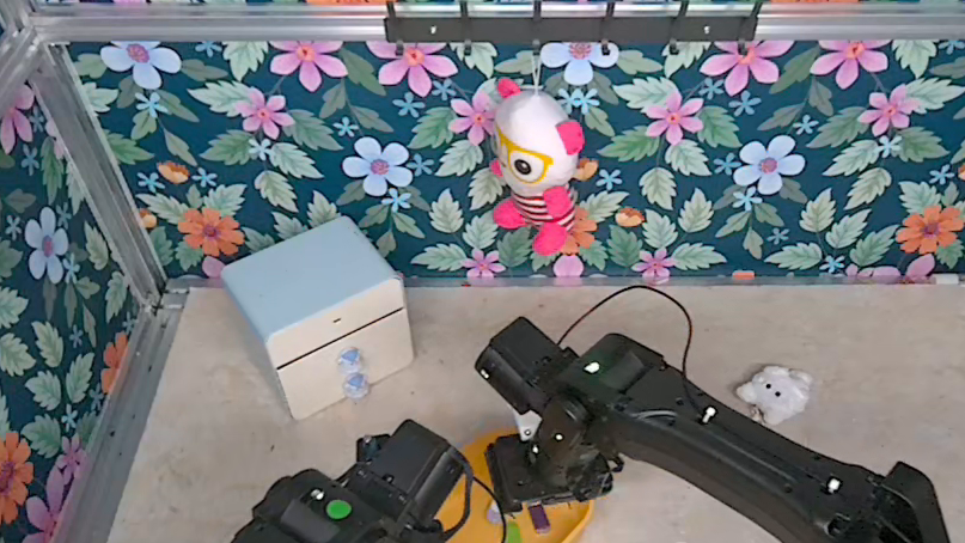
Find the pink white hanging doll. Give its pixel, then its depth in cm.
(541, 163), 99.1 cm
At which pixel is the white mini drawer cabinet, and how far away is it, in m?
(330, 309), 0.985 m
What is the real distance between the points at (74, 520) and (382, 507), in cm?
62.6
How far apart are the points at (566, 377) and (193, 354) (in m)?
0.686
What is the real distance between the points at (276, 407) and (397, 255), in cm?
28.5
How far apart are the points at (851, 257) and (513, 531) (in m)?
0.637
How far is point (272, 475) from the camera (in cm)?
103.7
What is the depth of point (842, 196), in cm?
116.5
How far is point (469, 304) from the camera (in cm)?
122.1
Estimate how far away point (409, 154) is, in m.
1.110
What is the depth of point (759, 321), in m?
1.196
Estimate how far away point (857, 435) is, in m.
1.072
